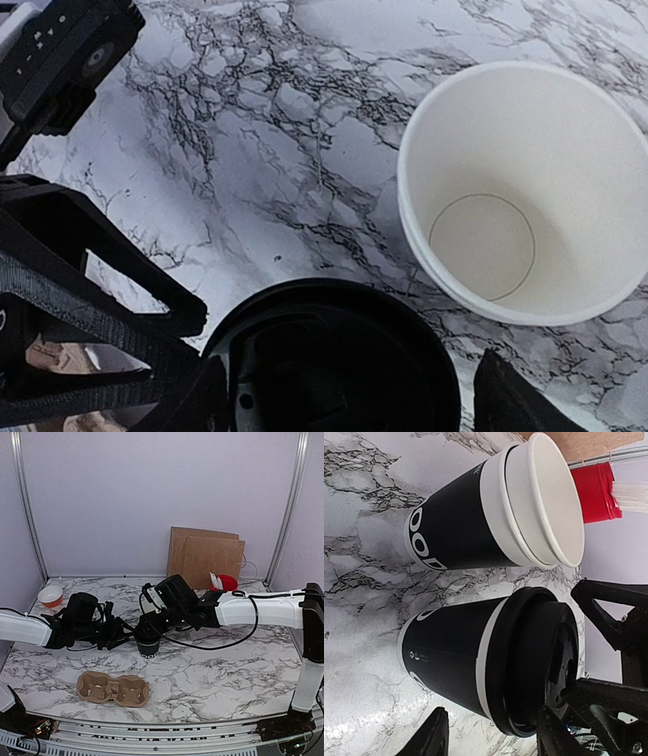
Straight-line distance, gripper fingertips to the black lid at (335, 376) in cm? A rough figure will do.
Around 1cm, I'd say.

